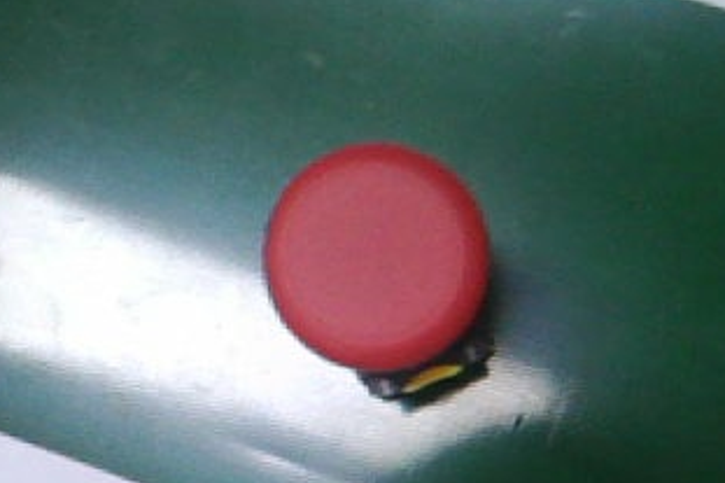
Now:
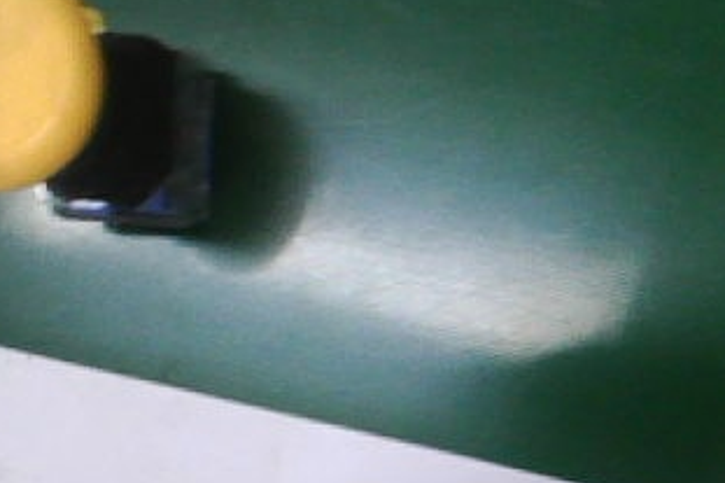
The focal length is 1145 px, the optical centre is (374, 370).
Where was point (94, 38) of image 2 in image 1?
moved
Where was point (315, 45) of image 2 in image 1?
hidden
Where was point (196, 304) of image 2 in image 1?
[194, 420]
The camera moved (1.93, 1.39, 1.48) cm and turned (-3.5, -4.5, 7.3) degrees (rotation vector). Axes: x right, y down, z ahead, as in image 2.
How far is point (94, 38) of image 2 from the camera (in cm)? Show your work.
In image 1: it moved, so can't triangulate
Depth ≈ 17.8 cm
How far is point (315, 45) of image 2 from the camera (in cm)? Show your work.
In image 1: hidden, so can't triangulate
Depth ≈ 24.8 cm
